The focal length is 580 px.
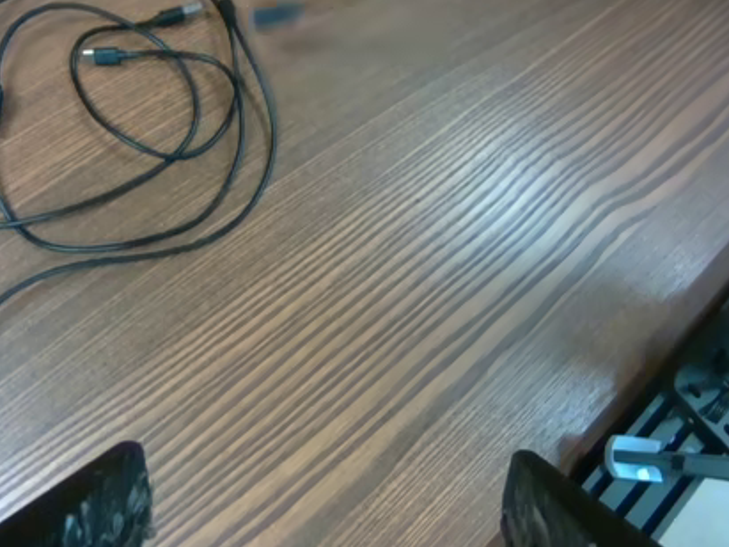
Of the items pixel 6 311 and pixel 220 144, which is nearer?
pixel 6 311

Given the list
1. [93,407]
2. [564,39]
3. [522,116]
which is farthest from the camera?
[564,39]

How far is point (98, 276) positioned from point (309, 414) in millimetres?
152

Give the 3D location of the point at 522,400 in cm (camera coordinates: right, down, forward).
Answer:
(10.4, 8.4, 38.6)

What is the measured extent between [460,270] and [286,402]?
0.481ft

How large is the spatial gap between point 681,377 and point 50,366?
1.295ft

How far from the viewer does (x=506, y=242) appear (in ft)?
1.351

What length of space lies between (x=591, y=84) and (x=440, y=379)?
271 mm

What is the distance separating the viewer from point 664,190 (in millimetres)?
459

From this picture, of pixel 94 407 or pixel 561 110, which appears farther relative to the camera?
pixel 561 110

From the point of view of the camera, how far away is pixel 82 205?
341 millimetres

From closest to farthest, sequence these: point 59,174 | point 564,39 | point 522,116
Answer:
point 59,174 < point 522,116 < point 564,39

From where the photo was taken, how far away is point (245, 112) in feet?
1.265

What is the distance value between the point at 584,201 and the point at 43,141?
37.6 centimetres

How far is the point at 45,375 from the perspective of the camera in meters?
0.316

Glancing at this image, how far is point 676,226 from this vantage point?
0.453 metres

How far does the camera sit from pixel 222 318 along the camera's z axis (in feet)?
1.144

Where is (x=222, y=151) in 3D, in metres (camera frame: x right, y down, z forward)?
(-0.094, -0.080, 0.375)

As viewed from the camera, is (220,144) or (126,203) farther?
(220,144)

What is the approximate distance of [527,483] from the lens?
8.8cm

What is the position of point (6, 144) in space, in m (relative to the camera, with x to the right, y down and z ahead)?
(-0.221, -0.079, 0.341)

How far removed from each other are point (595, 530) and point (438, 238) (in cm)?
33.5

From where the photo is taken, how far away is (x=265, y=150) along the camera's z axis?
0.383 metres
